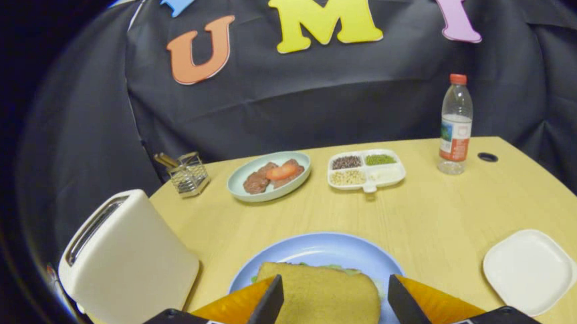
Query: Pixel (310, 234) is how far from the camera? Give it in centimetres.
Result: I'd estimate 27.3 centimetres.
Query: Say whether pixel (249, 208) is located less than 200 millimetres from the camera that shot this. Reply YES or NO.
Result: NO
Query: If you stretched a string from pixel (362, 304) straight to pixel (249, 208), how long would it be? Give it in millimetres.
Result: Estimated: 329 millimetres.
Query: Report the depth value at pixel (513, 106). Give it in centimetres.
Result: Roughly 46.4 centimetres.
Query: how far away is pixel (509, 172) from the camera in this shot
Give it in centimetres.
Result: I'd estimate 29.6 centimetres.
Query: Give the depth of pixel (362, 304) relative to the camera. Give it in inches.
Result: I'd estimate 5.3 inches.
